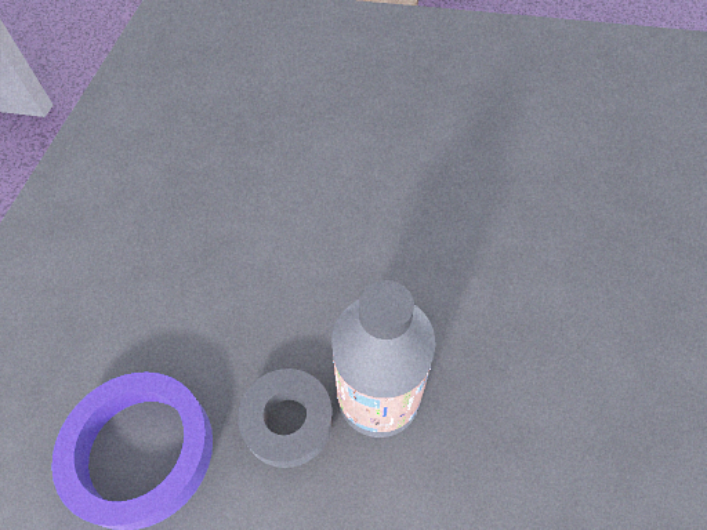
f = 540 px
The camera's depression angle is 58 degrees.
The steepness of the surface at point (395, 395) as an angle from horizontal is 89 degrees.
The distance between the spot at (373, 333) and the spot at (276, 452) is 14 centimeters.
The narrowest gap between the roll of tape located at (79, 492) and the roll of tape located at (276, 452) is 2 centimeters.
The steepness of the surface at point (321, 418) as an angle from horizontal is 0 degrees.
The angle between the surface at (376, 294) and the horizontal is 0 degrees.
